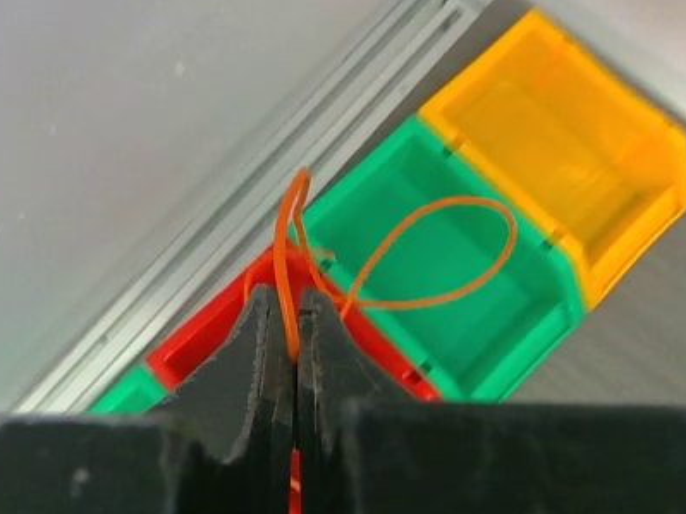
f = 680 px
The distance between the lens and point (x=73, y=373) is 53.0 centimetres.
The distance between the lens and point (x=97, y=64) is 30.6 centimetres.
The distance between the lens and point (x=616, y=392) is 50.2 centimetres.
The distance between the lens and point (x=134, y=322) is 53.7 centimetres.
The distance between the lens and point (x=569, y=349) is 50.7 centimetres.
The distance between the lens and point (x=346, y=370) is 9.7 centimetres.
